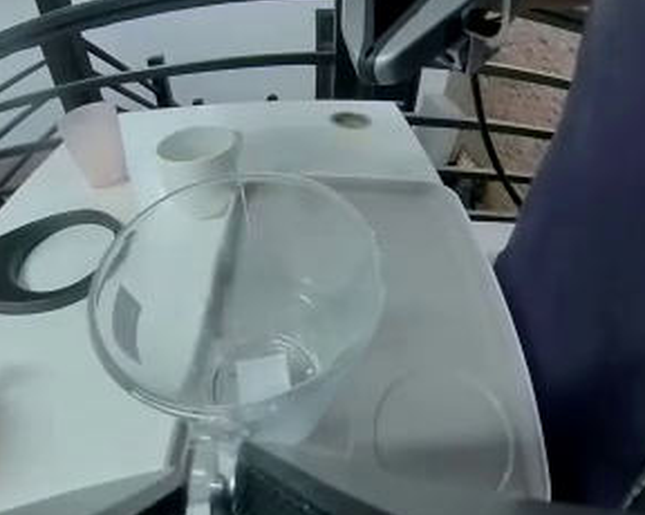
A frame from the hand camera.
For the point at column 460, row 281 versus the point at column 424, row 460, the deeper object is the point at column 460, row 281.
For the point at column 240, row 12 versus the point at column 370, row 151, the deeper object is the point at column 240, row 12.
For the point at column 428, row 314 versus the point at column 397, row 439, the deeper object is the point at column 428, row 314.
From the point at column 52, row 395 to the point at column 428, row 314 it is 29.5 cm.
